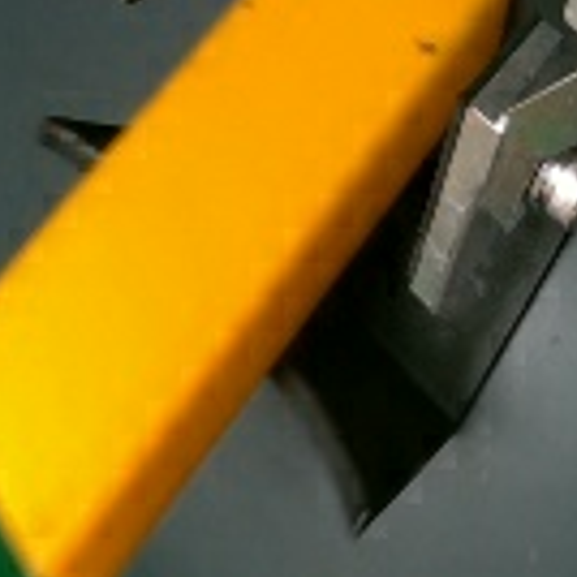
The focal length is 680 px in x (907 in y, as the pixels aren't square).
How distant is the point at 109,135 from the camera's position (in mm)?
201

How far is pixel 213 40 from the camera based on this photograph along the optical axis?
0.166 metres

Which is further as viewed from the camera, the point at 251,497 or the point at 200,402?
the point at 251,497

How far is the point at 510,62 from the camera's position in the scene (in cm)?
11.1

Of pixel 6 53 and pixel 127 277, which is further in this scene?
pixel 6 53

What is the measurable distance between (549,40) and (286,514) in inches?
6.58

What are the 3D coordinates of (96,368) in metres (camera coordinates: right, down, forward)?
(-0.041, 0.013, 0.141)

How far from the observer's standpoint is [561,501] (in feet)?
0.657

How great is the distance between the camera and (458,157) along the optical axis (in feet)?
0.376

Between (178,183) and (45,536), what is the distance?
63 millimetres

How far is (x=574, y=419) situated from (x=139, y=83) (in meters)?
0.179

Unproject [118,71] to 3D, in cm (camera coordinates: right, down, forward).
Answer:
(-7.0, -6.7, 27.0)

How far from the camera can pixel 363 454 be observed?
0.162m

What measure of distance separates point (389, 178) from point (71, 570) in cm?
9.7

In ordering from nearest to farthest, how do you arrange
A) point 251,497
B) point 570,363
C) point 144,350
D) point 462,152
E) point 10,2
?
point 462,152, point 144,350, point 570,363, point 251,497, point 10,2

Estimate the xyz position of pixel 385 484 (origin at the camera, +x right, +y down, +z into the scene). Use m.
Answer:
(0.022, 0.033, 0.158)

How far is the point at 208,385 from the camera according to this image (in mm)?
144

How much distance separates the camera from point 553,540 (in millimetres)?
202

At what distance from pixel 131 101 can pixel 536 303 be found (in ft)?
0.532

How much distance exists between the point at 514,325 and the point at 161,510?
10.9 cm

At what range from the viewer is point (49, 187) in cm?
29.3

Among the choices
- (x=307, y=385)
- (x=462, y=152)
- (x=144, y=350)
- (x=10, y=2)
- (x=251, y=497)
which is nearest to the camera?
(x=462, y=152)

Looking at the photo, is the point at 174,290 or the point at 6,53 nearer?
the point at 174,290
